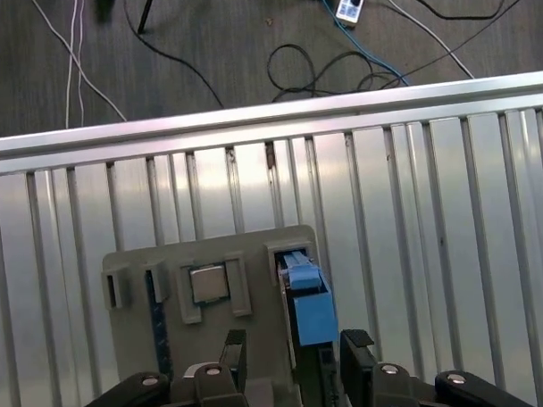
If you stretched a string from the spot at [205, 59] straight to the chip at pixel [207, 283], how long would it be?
I'd say 105.6 cm.
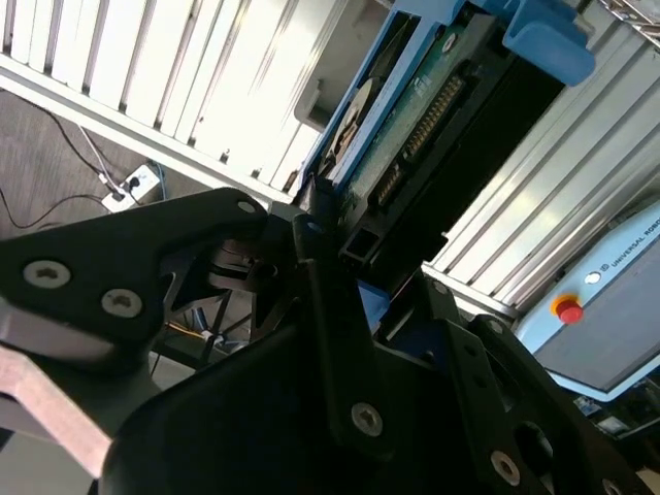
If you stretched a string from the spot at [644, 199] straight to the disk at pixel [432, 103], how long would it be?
I'd say 52.1 cm.
